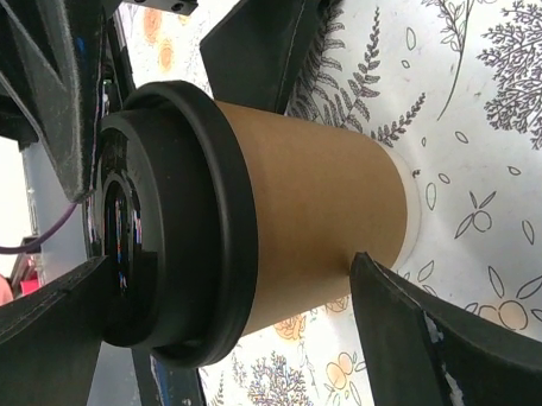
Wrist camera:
<question>How should I move, left or right, to get my gripper in line with the black lid at (177, 222)? Format: JSON</question>
<answer>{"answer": "left"}</answer>
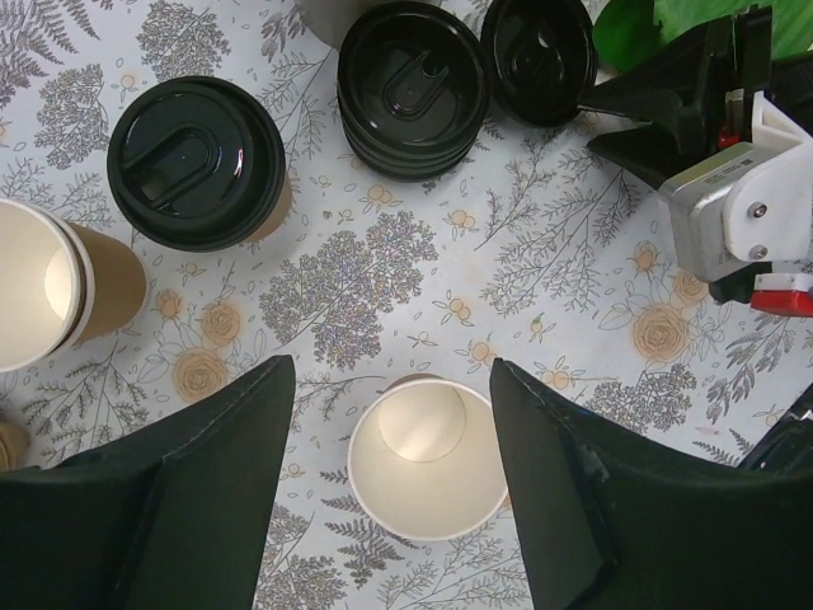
<question>How should I move, left or right, to get my gripper in line with the takeout coffee cup at (74, 285)? Format: JSON</question>
<answer>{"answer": "left"}</answer>
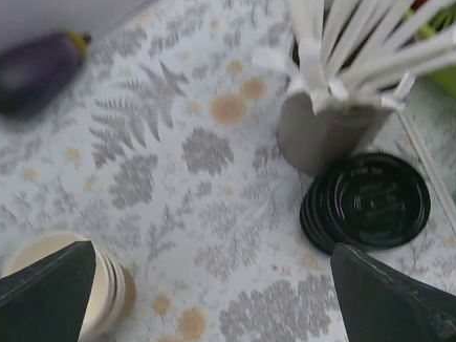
<question>How should I move, left or right, to get my gripper in line with the takeout coffee cup at (114, 293)? Format: JSON</question>
<answer>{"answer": "left"}</answer>
